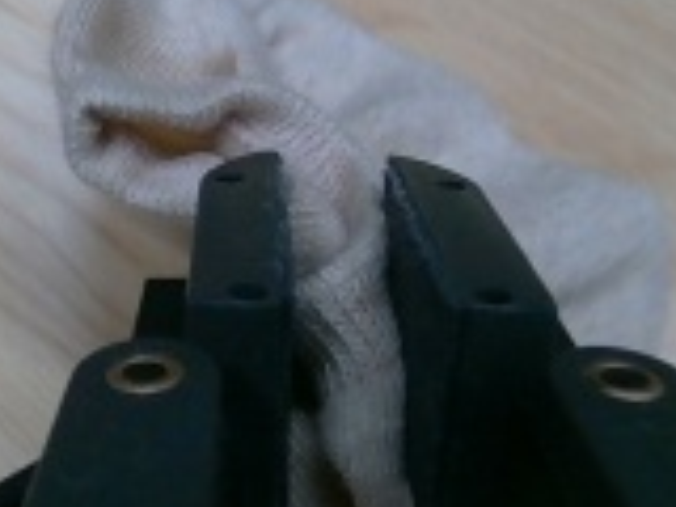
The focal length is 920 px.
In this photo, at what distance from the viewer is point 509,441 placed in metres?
0.08

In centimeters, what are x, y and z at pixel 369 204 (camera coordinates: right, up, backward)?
(0.3, 0.6, -10.3)

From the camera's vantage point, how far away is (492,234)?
87 millimetres

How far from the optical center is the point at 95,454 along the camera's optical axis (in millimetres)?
61

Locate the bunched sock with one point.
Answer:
(209,78)

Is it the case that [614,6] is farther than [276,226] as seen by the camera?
Yes

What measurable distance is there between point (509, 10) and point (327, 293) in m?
0.09

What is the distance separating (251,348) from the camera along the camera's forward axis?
2.91 inches

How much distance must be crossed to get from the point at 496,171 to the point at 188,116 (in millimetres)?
53

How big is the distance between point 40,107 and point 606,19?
0.10 metres

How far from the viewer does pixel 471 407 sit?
76mm

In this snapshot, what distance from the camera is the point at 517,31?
0.542 ft

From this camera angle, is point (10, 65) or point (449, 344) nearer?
point (449, 344)

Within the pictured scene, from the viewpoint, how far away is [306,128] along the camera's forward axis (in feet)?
0.35

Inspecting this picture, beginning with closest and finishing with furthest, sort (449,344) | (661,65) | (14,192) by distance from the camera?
(449,344)
(14,192)
(661,65)

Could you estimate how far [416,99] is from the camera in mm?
143

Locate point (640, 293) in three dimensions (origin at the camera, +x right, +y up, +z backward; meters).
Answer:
(0.041, -0.005, -0.129)

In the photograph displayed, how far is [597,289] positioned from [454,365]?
5.4 cm
